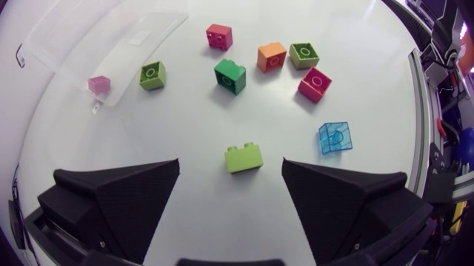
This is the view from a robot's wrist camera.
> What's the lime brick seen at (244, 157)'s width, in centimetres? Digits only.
2.0
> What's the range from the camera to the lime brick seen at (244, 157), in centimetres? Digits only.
14.4
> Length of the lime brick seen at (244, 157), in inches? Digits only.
1.3
